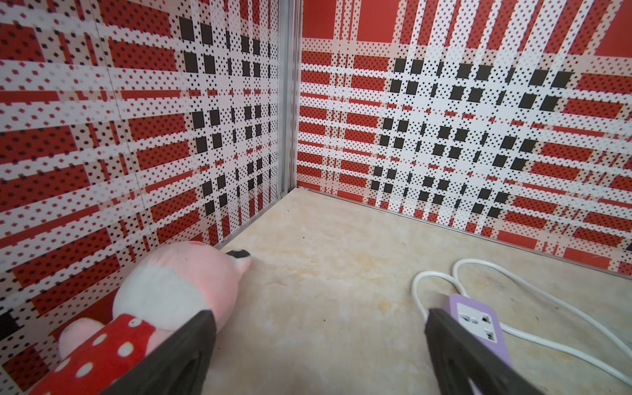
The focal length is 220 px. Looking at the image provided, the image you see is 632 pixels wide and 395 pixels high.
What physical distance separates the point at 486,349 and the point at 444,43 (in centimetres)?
46.4

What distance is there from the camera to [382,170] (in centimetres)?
51.5

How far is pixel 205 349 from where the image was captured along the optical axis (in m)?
0.089

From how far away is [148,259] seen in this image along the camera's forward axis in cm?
20.2

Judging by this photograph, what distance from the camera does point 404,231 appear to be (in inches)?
17.02

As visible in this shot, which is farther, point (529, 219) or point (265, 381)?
point (529, 219)

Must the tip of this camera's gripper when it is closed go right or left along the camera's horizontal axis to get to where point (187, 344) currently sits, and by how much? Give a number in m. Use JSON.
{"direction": "left", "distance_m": 0.046}

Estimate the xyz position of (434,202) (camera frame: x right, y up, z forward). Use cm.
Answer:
(26.2, -1.6, 50.6)

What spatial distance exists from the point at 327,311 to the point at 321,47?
45.8cm

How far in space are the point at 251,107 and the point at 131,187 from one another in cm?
23.9

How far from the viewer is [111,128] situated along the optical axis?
0.751ft

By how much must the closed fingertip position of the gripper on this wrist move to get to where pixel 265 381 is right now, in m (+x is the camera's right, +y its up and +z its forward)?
(-0.048, -0.107, 0.104)

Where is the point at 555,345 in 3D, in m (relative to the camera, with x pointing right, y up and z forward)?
(0.272, -0.163, 0.255)

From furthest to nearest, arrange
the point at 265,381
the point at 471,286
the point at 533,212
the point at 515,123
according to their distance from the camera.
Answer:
1. the point at 533,212
2. the point at 515,123
3. the point at 471,286
4. the point at 265,381

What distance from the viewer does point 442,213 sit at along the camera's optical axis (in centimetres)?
50.8

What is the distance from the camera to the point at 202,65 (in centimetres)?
30.8

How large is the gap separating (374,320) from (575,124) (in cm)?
45.5

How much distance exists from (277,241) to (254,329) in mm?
145

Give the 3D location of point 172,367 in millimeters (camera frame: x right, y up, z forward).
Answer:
(-47, -51, 70)

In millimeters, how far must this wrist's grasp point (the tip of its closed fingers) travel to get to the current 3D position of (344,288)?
217

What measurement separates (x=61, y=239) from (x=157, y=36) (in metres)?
0.220

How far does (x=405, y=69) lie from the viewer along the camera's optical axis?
42.3 centimetres

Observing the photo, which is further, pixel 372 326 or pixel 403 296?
pixel 403 296

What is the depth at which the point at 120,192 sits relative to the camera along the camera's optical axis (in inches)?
9.85

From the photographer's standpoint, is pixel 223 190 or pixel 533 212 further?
pixel 533 212

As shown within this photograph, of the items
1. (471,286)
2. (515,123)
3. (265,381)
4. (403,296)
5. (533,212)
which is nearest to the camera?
(265,381)

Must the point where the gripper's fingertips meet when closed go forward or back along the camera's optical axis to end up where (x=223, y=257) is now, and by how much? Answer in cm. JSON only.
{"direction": "forward", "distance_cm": 13.2}
